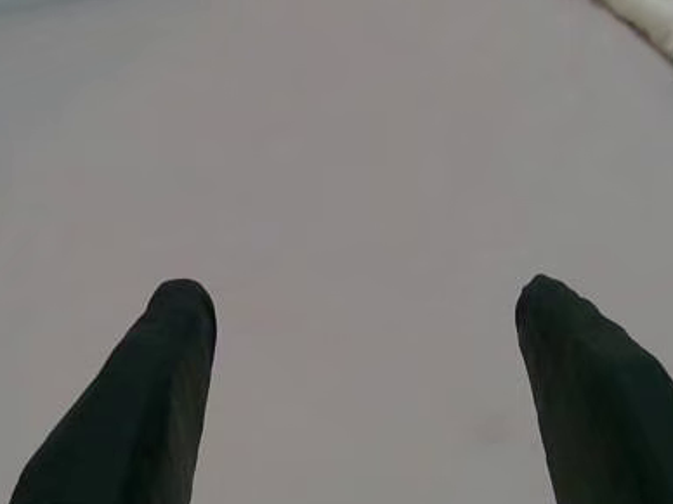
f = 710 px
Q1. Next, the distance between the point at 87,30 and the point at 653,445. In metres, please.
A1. 0.866m.

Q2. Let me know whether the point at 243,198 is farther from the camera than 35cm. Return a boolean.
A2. True

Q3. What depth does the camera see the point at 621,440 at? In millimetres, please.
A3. 75mm.

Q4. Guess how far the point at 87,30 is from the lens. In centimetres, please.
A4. 82.1cm.

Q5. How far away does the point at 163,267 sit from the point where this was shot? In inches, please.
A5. 21.8in.

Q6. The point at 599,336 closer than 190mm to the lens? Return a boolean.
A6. True

